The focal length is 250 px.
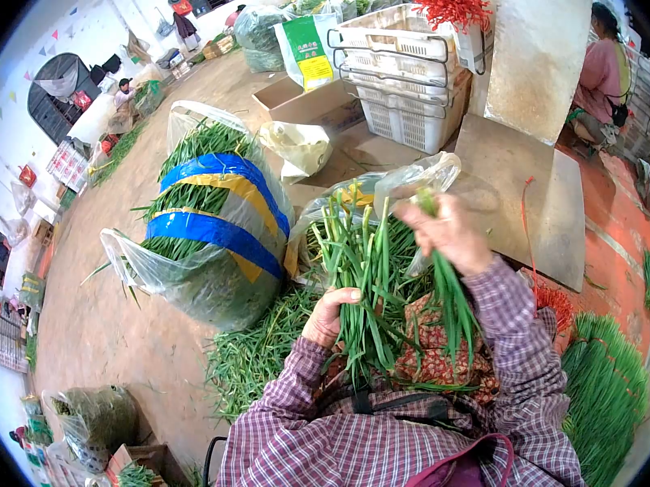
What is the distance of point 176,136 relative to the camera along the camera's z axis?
60.9 centimetres

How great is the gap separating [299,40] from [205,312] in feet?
4.08

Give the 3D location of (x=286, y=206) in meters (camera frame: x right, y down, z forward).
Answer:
(-0.131, -0.127, 0.839)

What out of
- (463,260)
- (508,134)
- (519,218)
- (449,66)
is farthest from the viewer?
(449,66)

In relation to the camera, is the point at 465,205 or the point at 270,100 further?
the point at 270,100

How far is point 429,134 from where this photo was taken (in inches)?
36.49

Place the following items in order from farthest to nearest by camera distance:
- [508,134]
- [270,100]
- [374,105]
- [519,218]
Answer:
[270,100], [374,105], [508,134], [519,218]

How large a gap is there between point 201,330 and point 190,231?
667 millimetres

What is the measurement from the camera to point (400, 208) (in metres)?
0.26

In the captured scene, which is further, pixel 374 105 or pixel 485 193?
pixel 374 105

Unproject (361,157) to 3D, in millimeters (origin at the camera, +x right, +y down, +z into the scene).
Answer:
(169, -406, 1125)

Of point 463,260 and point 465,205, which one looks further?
point 465,205

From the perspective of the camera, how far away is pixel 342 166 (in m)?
1.12

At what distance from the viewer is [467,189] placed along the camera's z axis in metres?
0.51

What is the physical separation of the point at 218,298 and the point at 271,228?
251 mm

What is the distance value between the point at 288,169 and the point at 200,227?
0.68 metres

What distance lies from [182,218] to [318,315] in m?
0.39

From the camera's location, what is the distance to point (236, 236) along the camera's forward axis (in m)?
0.55

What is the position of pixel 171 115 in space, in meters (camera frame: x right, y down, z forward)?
(-0.430, -0.358, 0.532)

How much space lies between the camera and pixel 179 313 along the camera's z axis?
1.03m

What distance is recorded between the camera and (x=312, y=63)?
3.329 ft

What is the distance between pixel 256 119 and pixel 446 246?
1748mm

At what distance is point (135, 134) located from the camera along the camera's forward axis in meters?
2.48
